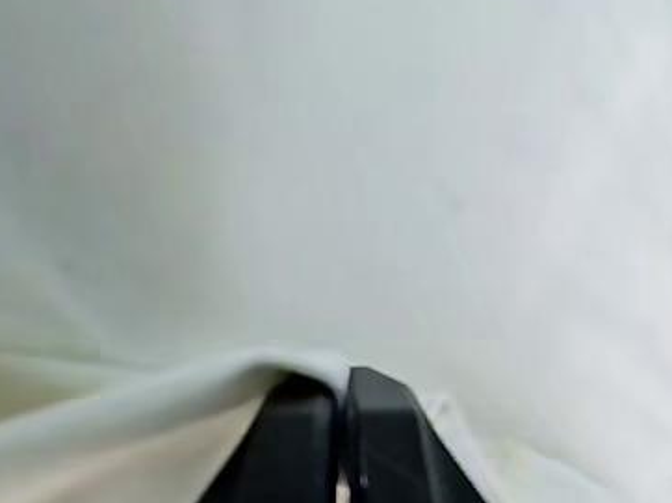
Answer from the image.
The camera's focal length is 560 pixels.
Find the depth of the point at (123, 238). Tell me briefly.
=> 11.3 centimeters or so.
How far from the point at (71, 101) is the point at (186, 257)? Tell me briefly.
=> About 3.8 centimeters, straight-line.
The point at (123, 238) is how far from the point at (28, 69)? Tell me briefly.
=> Roughly 3.6 centimeters.
How far apart are the point at (288, 412) and the point at (156, 93) in real space, point to point? Tell me briefly.
=> Just about 8.1 centimeters.
Range to the point at (28, 69)? Tell me briefly.
=> Approximately 11.2 centimeters.
How far is the point at (186, 257) from me, looking through this camera? Tell me briefly.
=> Maybe 11.8 centimeters.
What's the distance to the point at (71, 101) from the camera position? Tell me briefly.
=> Around 11.6 centimeters.
